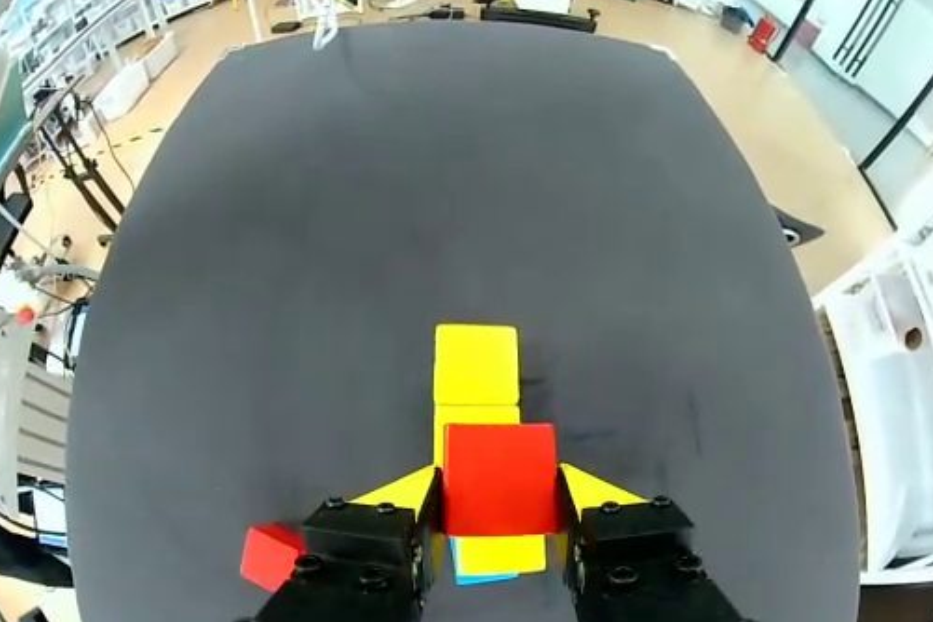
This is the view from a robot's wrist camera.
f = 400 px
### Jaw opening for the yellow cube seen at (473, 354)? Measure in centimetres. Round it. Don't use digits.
Three centimetres.

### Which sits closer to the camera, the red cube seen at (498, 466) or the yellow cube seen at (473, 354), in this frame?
The red cube.

